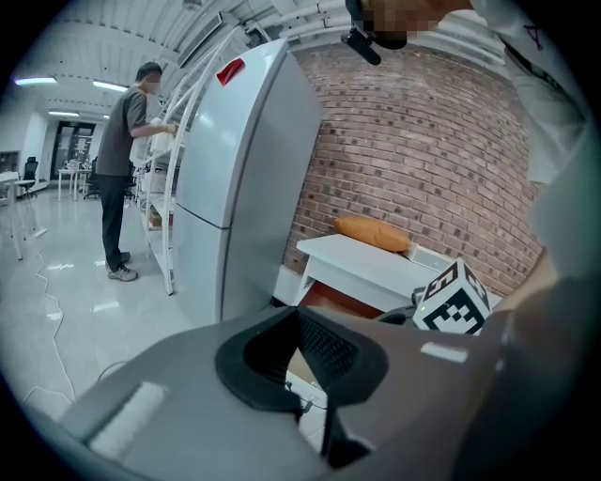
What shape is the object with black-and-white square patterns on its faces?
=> It is shaped like a cube.
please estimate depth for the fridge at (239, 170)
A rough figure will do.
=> around 437 mm
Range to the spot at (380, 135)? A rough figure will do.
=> around 681 mm
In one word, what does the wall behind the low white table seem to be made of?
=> Brick
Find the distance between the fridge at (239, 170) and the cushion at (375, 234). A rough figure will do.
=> around 630 mm
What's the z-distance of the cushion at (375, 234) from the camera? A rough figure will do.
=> around 623 mm
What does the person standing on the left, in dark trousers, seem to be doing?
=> Handling something at a shelving rack
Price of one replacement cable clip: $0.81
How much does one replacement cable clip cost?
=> $0.81 per clip
